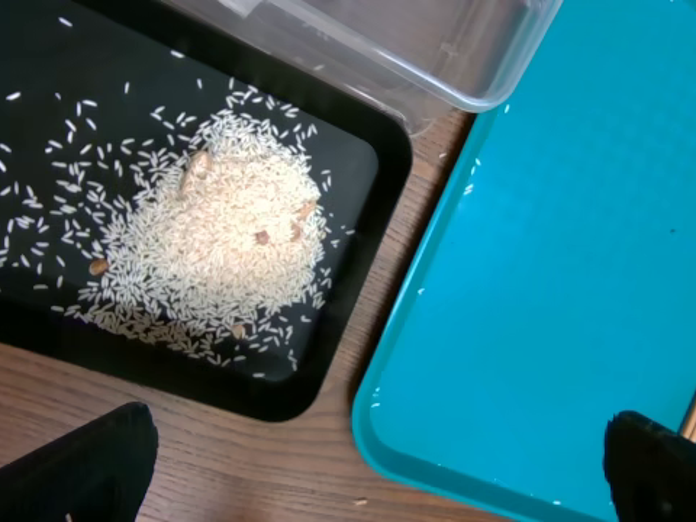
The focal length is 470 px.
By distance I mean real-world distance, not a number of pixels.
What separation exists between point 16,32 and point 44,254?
0.394 feet

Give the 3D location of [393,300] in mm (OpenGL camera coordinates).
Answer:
(31, -27, -316)

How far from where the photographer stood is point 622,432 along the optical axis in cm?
8.6

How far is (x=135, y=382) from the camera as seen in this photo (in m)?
0.279

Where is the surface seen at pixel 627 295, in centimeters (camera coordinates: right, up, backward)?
(21.4, -2.6, -34.4)

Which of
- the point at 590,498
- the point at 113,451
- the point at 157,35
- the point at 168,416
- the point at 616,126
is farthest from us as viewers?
the point at 590,498

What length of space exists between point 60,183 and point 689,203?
43.4 centimetres

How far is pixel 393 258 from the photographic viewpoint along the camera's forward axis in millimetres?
314

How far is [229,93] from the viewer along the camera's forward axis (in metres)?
0.285

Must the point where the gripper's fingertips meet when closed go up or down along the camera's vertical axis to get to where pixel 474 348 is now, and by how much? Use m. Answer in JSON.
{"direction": "down", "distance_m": 0.028}

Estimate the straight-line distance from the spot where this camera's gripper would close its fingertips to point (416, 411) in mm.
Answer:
244

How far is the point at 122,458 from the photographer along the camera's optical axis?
0.086 meters

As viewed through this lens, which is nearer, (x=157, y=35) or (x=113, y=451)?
(x=113, y=451)

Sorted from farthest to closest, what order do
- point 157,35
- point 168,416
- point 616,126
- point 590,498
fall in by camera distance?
point 590,498
point 616,126
point 168,416
point 157,35

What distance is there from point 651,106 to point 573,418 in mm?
243

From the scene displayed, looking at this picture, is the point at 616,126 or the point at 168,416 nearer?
the point at 168,416

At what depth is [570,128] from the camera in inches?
12.80

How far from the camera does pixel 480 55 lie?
0.301 m

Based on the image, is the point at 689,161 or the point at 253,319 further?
the point at 689,161

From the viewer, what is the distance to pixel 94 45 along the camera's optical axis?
0.272 metres

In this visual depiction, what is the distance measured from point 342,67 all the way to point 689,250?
30.6cm

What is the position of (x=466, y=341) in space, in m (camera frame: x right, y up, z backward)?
(0.084, -0.057, -0.326)

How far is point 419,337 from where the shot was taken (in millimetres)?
320

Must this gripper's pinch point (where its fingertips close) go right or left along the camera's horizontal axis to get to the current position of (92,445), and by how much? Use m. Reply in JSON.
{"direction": "left", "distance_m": 0.047}

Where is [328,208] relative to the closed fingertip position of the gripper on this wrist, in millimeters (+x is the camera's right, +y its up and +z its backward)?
(-18, 68, -206)

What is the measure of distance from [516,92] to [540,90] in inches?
0.71

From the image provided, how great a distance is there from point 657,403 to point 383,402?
0.744 ft
